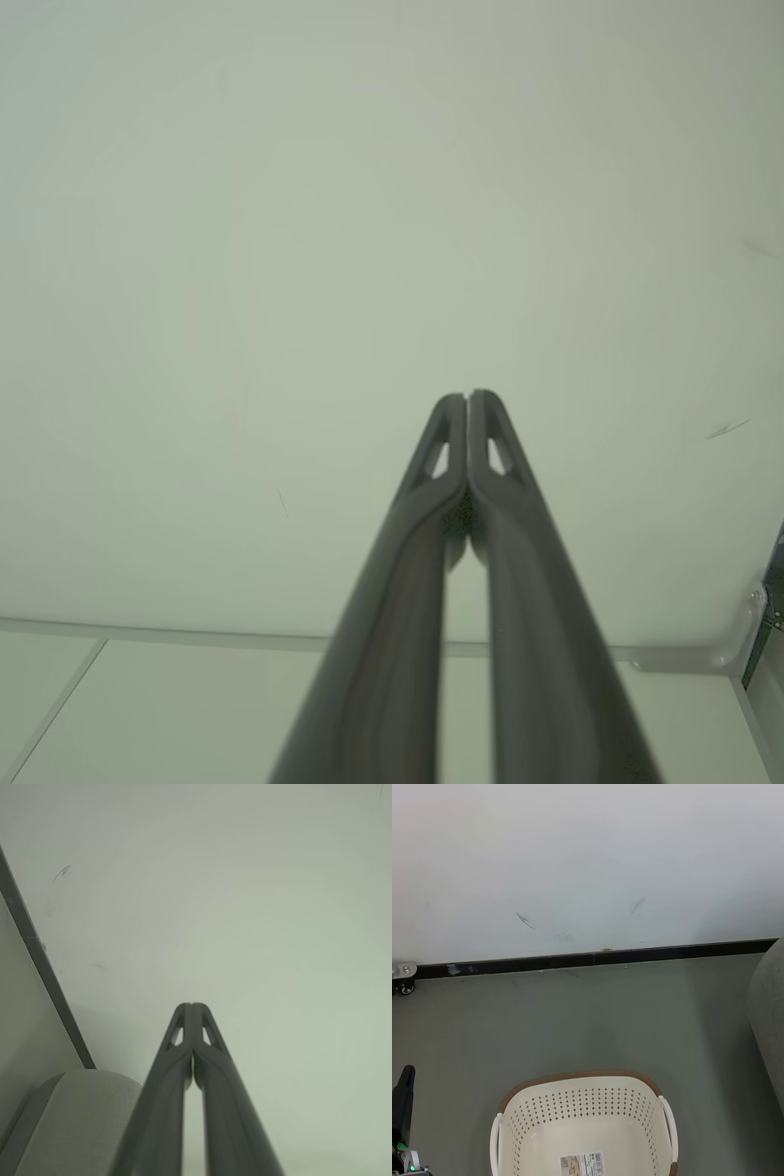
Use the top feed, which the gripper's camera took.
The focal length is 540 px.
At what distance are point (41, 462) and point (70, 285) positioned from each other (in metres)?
0.331

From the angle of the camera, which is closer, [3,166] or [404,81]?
[404,81]

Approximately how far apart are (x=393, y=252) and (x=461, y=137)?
15.3 cm

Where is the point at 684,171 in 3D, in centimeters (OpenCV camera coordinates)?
(33.5, -25.4, 60.3)

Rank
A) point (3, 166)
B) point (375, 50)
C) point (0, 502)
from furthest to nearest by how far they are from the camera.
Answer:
point (0, 502) > point (3, 166) > point (375, 50)

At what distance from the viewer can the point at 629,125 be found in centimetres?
59.1

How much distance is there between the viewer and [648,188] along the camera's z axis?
617 millimetres

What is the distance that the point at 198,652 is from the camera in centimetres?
101.0

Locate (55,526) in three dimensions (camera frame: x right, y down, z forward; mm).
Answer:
(-595, 240, 986)

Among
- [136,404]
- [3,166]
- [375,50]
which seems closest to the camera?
[375,50]

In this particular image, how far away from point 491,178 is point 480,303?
0.150 metres

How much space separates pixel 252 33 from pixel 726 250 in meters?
0.591

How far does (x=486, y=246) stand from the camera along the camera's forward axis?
0.676m

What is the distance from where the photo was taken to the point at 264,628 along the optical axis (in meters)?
1.047

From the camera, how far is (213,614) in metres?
1.049

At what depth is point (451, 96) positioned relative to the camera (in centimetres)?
60.4

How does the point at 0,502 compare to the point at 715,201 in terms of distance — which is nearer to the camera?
the point at 715,201

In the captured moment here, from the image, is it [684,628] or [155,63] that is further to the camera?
[684,628]

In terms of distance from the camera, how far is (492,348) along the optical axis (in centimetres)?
73.9

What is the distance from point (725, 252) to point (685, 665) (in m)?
0.763

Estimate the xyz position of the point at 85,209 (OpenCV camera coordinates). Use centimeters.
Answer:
(-37.6, -22.5, 71.2)

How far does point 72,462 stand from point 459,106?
0.791 m

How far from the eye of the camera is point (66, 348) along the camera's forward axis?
0.811 metres
